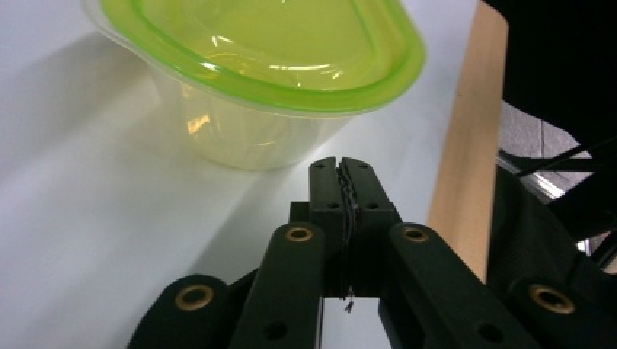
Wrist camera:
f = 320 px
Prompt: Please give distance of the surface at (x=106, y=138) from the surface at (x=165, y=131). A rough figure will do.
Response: About 2 cm.

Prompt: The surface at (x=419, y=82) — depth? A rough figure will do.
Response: 22 cm.

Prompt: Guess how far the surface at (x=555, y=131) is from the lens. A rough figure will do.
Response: It's 153 cm away.

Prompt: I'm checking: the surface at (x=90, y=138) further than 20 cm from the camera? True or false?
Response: False

